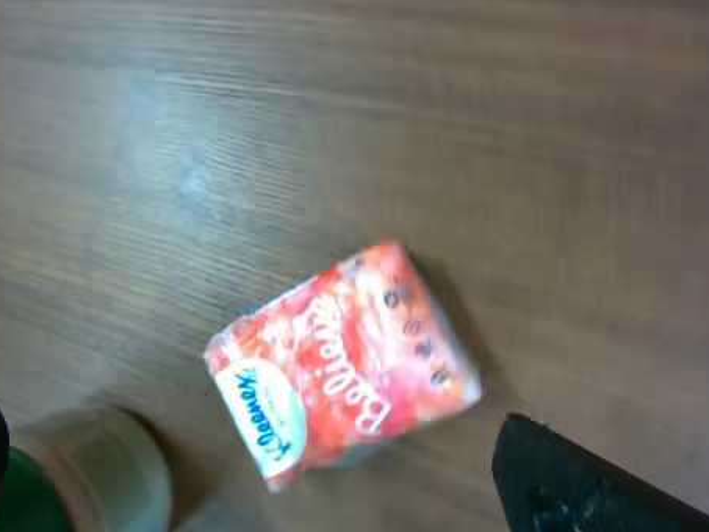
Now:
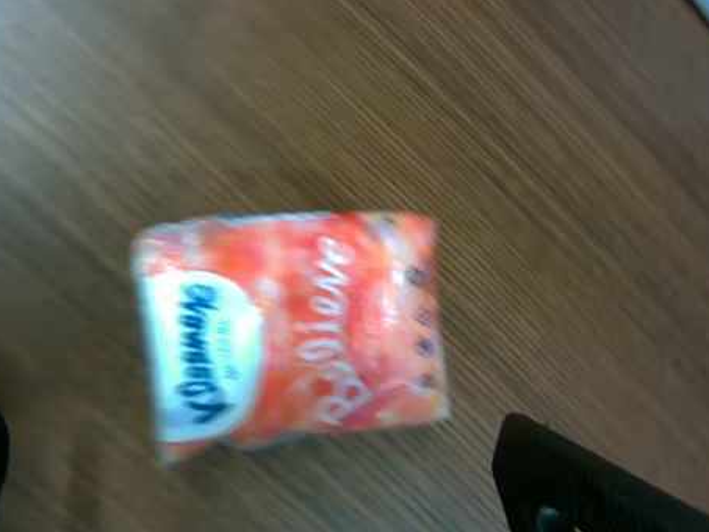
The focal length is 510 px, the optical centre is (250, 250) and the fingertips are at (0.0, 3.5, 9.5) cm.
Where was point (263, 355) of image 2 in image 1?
[299, 402]
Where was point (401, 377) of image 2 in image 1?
[412, 383]
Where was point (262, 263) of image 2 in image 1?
[276, 338]
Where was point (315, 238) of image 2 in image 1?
[306, 303]
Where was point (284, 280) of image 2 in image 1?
[294, 344]
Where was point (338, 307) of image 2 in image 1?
[339, 347]
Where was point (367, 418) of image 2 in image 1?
[401, 421]
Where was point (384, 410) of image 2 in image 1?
[415, 410]
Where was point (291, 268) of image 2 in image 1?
[296, 332]
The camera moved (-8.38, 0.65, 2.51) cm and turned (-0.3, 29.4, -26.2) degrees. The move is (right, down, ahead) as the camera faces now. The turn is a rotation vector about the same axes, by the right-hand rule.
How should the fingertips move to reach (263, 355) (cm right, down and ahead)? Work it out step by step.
In image 1: (299, 402)
Lens distortion: small
Without the rotation = (299, 402) rotated by (0.3, -29.4, 26.2) degrees = (-52, 360)
Parallax in x = -52 - 263 = -315 px
Pixels from centre = -52 - 250 = -302 px
Depth = (focal length * move right - pixels from centre * move ahead) / parallax = (510 * (-8.38) - (-302) * 2.51) / (-315) = (-4273.8 - (-758.02)) / (-315) = -3515.78 / (-315) = 11.2 cm
Right of the camera = (x - centre x) * depth / focal length = (263 - 250) * 11.2 / 510 = 0.3 cm
Down from the camera = (y - centre y) * depth / focal length = (355 - 250) * 11.2 / 510 = 2.3 cm
From the fingertips = (right, down, depth) - fingertips = (0.3, 2.3, 11.2) - (0.0, 3.5, 9.5) = (0.3, -1.2, 1.7) cm
Would the fingertips close on that exact spot? no
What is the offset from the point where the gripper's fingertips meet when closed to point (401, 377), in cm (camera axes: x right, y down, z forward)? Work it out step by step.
In image 1: (412, 383)
Lens distortion: small
Without the rotation = (412, 383) rotated by (0.3, -29.4, 26.2) degrees = (77, 378)
Parallax in x = 77 - 401 = -324 px
Pixels from centre = 77 - 250 = -173 px
Depth = (focal length * move right - pixels from centre * move ahead) / parallax = (510 * (-8.38) - (-173) * 2.51) / (-324) = (-4273.8 - (-434.23)) / (-324) = -3839.57 / (-324) = 11.9 cm
Right of the camera = (x - centre x) * depth / focal length = (401 - 250) * 11.9 / 510 = 3.5 cm
Down from the camera = (y - centre y) * depth / focal length = (377 - 250) * 11.9 / 510 = 3.0 cm
From the fingertips = (right, down, depth) - fingertips = (3.5, 3.0, 11.9) - (0.0, 3.5, 9.5) = (3.5, -0.5, 2.4) cm
Would the fingertips close on that exact spot? no
